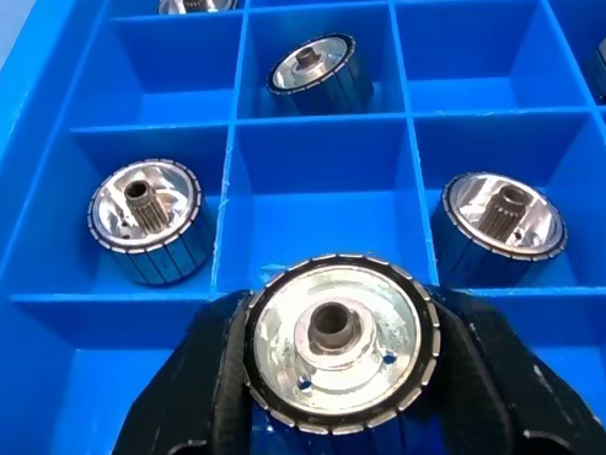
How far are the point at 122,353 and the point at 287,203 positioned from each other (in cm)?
6.9

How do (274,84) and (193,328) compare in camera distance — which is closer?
(193,328)

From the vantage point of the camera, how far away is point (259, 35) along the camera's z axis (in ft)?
0.573

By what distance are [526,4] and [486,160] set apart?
0.060 meters

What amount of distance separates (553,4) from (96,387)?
0.188 meters

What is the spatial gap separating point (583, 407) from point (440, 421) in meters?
0.029

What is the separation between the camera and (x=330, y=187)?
16.3 cm

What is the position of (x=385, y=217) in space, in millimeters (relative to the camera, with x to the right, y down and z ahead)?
(27, -3, 159)

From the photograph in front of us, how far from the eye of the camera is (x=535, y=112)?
0.140 m

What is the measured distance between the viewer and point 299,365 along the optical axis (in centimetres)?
8.8

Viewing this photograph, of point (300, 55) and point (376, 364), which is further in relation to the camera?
point (300, 55)

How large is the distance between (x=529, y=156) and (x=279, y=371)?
0.109 metres

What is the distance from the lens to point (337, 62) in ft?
0.546

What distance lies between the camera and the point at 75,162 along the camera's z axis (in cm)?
14.5

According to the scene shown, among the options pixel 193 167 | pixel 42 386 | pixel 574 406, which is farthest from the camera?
pixel 193 167

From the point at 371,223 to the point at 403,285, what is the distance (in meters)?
0.064

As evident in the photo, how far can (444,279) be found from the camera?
5.63 inches

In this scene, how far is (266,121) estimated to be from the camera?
141 millimetres

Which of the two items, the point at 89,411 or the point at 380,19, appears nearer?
the point at 89,411

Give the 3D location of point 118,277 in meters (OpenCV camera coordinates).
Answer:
(-0.057, 0.016, 0.149)

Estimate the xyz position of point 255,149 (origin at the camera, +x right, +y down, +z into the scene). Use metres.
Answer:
(-0.015, -0.024, 0.149)

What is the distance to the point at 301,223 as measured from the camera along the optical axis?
0.523 ft

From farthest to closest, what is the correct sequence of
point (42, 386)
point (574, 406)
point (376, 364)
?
point (42, 386)
point (376, 364)
point (574, 406)
